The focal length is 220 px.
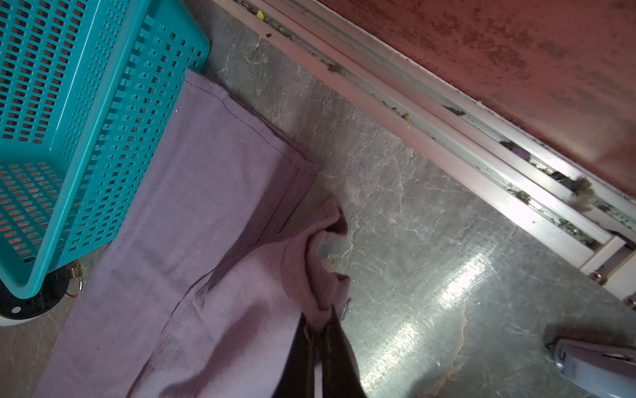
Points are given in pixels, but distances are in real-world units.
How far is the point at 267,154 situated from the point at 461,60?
0.204m

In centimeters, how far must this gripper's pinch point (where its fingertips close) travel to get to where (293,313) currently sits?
4.9

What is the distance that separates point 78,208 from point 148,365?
0.211 m

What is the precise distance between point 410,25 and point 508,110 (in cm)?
12.3

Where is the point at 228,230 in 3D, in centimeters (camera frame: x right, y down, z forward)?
(-9.9, 3.8, 26.0)

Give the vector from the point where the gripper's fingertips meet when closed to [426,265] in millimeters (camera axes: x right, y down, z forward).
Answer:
(109, 13, 121)

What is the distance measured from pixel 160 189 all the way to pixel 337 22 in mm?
295

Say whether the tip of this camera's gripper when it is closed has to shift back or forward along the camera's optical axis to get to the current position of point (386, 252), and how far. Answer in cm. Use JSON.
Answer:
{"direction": "forward", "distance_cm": 13.1}

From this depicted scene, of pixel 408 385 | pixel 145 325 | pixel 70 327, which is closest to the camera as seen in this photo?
pixel 408 385

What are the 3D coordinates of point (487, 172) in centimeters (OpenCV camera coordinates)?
(16.6, -2.0, 21.4)

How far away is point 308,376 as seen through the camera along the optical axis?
6.2cm

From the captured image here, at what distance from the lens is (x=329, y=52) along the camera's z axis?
0.251 meters

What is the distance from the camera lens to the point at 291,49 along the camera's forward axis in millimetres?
253

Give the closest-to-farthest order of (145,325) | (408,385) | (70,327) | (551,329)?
(551,329) < (408,385) < (145,325) < (70,327)

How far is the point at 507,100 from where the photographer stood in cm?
20.7

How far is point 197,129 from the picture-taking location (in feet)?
0.876

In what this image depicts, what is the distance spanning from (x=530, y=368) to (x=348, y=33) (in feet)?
1.195

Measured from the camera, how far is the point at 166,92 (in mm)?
238

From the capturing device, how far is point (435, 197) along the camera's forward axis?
0.211 meters

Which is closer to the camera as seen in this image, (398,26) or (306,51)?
(398,26)

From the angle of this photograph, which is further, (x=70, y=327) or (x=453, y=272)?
(x=70, y=327)

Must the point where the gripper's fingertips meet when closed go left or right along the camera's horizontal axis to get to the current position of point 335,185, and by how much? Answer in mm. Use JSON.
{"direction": "right", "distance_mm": 22}

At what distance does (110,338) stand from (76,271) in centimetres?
11.5

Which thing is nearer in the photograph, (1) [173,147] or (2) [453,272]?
(2) [453,272]

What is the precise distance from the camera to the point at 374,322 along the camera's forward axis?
23.4cm

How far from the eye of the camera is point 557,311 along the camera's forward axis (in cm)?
19.0

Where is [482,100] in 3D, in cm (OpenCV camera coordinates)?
(17.7, -9.2, 23.4)
